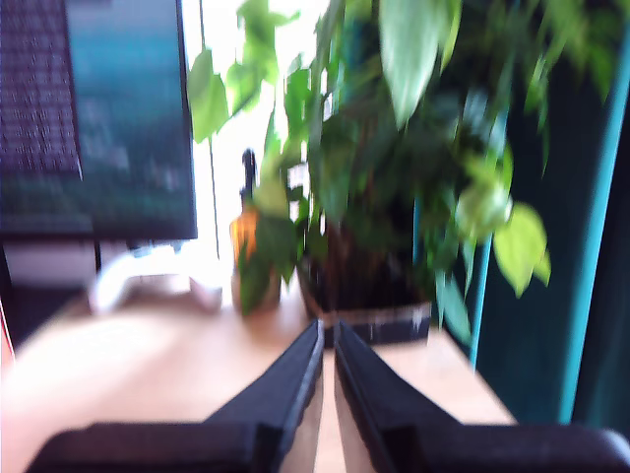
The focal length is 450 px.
Q1. Find the distance between the surface at column 498, row 206 and the surface at column 206, row 353. Measure in cm. Round it. Reply in plain English.
A1. distance from the surface at column 498, row 206 to the surface at column 206, row 353 is roughly 31 cm

Q2. Find the distance between the surface at column 4, row 421 and the surface at column 289, row 429. Measure in cm. Round it. Reply in plain English.
A2. distance from the surface at column 4, row 421 to the surface at column 289, row 429 is roughly 40 cm

Q3. Find the distance between the surface at column 169, row 389 and the surface at column 342, row 180. Measure in cm. Round it. Reply in plain English.
A3. distance from the surface at column 169, row 389 to the surface at column 342, row 180 is roughly 24 cm

Q4. Which of the surface at column 289, row 429 and the surface at column 498, row 206 is at the front, depth-wise? Reply in plain English.
A4. Of the surface at column 289, row 429 and the surface at column 498, row 206, the camera is closer to the surface at column 289, row 429.

Q5. The surface at column 206, row 353 is how far from the camera in cm? Round it. Reply in plain English.
A5. Relative to the camera, the surface at column 206, row 353 sits at a depth of 46 cm.

Q6. Estimate the distance between the camera and the surface at column 342, row 180. Measure in cm. Round it. Reply in plain English.
A6. From the lens, the surface at column 342, row 180 is about 40 cm away.

Q7. At what distance from the camera does the surface at column 4, row 421 appear in cm? Round it. Reply in plain English.
A7. Along the camera's viewing axis, the surface at column 4, row 421 is 36 cm out.

Q8. Find the distance between the surface at column 13, row 150 and the camera. Measure in cm. Round it. Reply in plain English.
A8. In this image, the depth of the surface at column 13, row 150 is roughly 41 cm.

